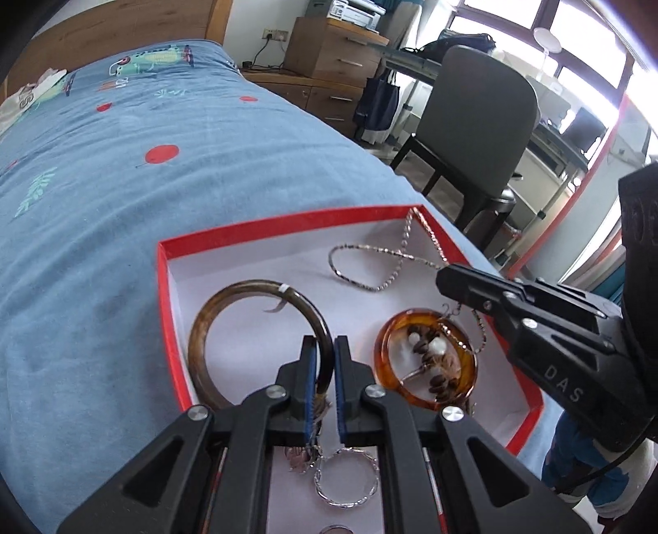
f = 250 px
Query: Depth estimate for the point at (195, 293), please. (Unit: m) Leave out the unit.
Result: 0.142
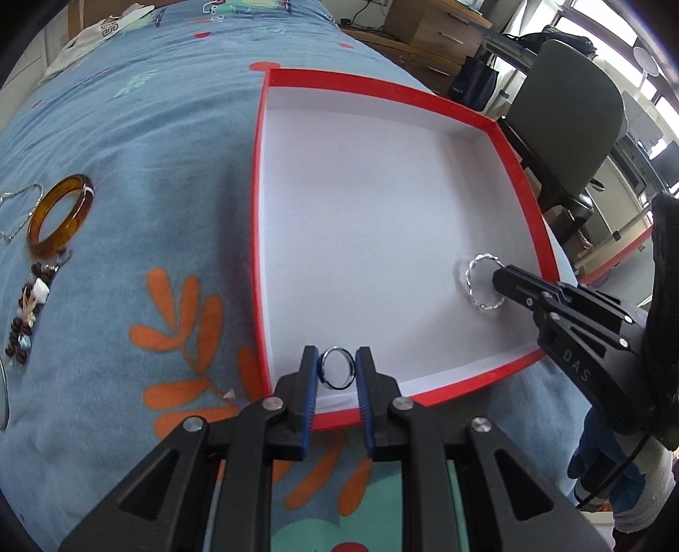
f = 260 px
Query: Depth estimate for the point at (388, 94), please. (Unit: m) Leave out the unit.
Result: 0.165
